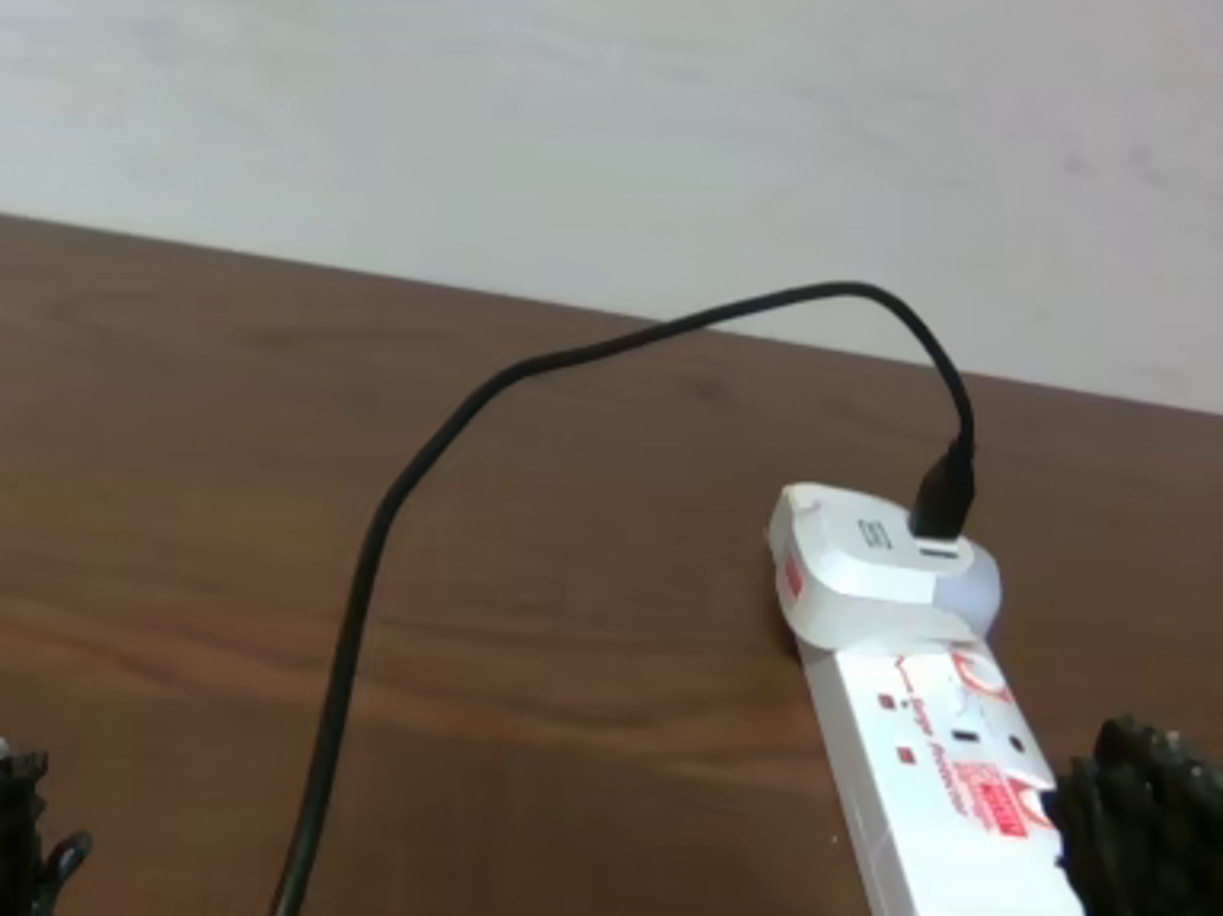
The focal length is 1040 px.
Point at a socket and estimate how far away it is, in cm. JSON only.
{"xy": [940, 764], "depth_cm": 30.4}
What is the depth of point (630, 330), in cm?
59.8
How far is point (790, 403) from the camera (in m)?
0.543
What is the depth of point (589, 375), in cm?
54.1
